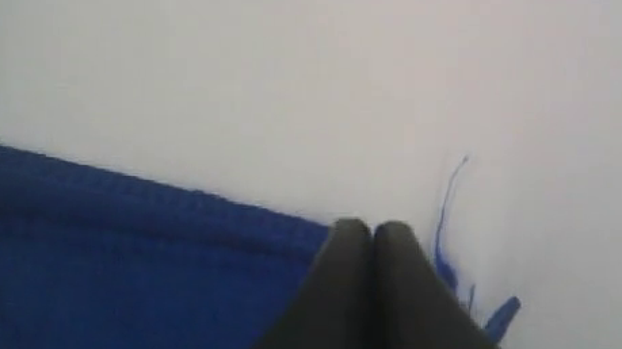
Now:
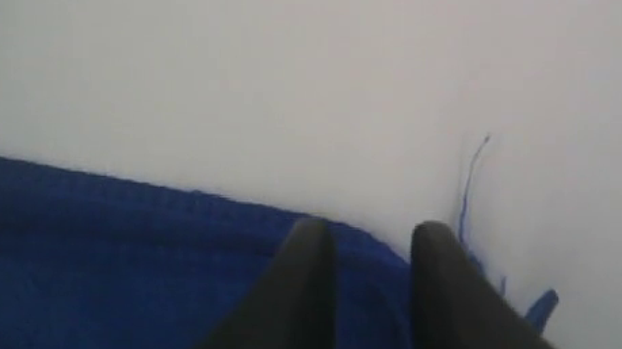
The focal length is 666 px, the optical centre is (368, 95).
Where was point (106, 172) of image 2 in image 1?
[112, 168]
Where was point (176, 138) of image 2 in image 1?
[180, 140]
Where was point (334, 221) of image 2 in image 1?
[323, 224]
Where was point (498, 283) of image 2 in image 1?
[466, 290]
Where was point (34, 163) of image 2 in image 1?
[44, 155]
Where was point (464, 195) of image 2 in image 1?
[442, 208]
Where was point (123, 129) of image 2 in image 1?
[131, 128]
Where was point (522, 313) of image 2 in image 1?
[485, 318]
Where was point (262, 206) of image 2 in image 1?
[257, 207]
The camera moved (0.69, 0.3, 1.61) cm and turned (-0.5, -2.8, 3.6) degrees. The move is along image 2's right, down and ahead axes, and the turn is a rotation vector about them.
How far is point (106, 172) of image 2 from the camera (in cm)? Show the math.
Match in image 1: (112, 168)
Lens distortion: small
Corrected for the turn = (112, 168) rotated by (0.5, 2.8, -3.6) degrees = (154, 176)
Disparity in x = 154 − 106 = 48 px
Pixels from centre = 154 − 368 = -214 px
Depth = (focal length × move right − pixels from centre × move ahead) / disparity = (666 × 0.69 − (-214) × 1.61) / 48 = (459.54 − (-344.54)) / 48 = 804.08 / 48 = 16.8 cm
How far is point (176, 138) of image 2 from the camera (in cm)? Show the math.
Match in image 1: (180, 140)
Lens distortion: small
Corrected for the turn = (180, 140) rotated by (0.5, 2.8, -3.6) degrees = (218, 144)
Disparity in x = 218 − 176 = 42 px
Pixels from centre = 218 − 368 = -150 px
Depth = (focal length × move right − pixels from centre × move ahead) / disparity = (666 × 0.69 − (-150) × 1.61) / 42 = (459.54 − (-241.5)) / 42 = 701.04 / 42 = 16.7 cm
